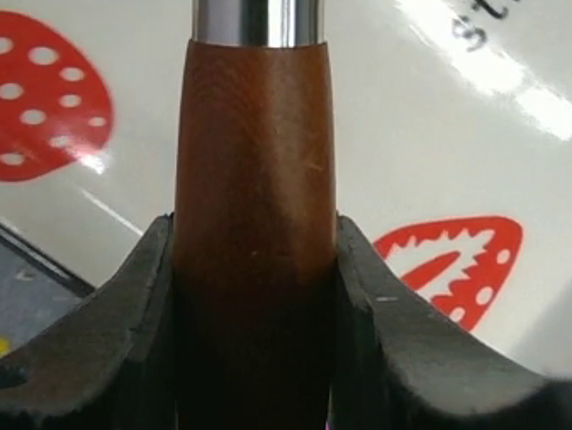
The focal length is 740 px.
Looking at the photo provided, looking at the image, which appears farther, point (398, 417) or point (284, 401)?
point (284, 401)

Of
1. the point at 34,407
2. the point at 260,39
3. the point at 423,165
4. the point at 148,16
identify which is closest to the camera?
the point at 34,407

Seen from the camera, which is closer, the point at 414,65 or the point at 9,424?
the point at 9,424

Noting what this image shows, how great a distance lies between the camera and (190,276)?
111mm

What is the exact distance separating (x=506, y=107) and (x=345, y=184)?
0.177ft

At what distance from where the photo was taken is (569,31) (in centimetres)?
21.7

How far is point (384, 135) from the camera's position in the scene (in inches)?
8.60

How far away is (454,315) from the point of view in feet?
0.786

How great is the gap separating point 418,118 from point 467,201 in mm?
31

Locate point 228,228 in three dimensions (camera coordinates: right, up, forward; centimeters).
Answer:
(-0.8, -0.2, 10.5)

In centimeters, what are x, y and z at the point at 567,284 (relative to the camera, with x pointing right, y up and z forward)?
(9.1, -2.2, 24.2)

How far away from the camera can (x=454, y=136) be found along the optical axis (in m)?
0.222

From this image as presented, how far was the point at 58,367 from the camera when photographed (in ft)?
0.258

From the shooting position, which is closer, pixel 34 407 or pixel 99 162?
pixel 34 407

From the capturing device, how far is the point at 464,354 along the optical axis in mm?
85

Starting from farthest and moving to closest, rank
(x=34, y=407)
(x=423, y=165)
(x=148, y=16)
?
(x=423, y=165), (x=148, y=16), (x=34, y=407)

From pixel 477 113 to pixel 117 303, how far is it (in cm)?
15.1

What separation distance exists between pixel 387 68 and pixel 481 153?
40 millimetres

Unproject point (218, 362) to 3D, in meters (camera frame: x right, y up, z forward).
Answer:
(-0.010, -0.021, 0.110)

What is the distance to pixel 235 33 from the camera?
0.098 metres

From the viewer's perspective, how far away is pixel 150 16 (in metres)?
0.198

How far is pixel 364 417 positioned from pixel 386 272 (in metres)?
0.039
